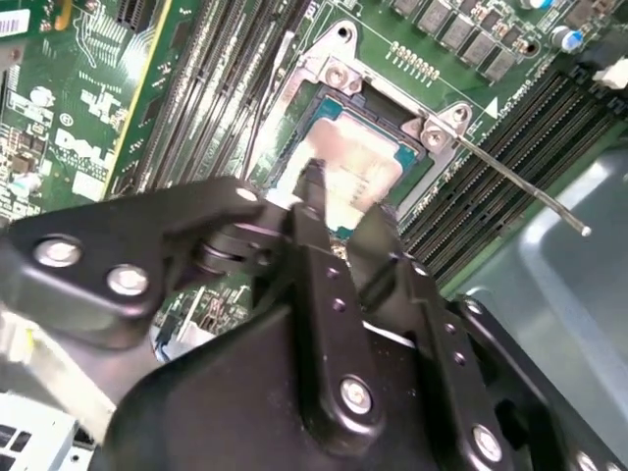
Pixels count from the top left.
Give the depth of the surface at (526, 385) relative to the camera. ~3.7 inches.
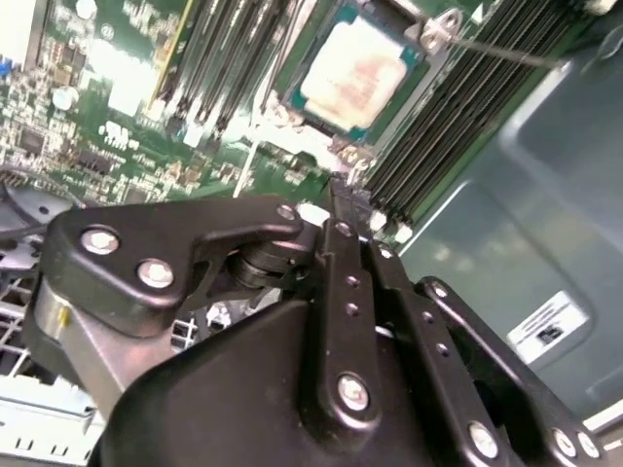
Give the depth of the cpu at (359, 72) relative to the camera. ~7.5 inches.
